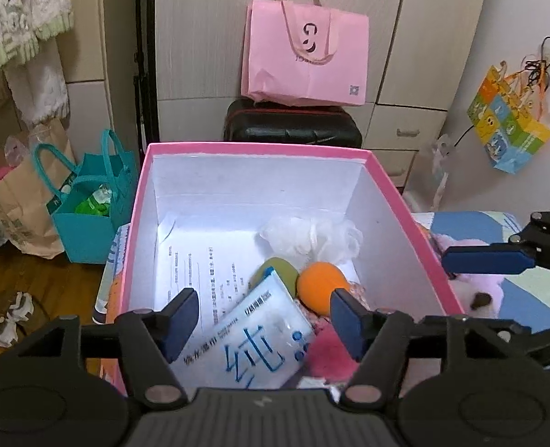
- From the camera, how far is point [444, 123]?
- Its depth is about 121.1 centimetres.
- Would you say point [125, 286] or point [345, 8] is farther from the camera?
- It's point [345, 8].
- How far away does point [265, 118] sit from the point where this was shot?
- 83.3 centimetres from the camera.
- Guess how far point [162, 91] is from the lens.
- Depth: 88.0 centimetres.
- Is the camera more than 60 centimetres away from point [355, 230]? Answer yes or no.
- No
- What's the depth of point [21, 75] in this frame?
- Estimated at 69.7 centimetres.
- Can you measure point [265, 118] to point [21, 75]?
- Roughly 71.8 centimetres in a straight line.
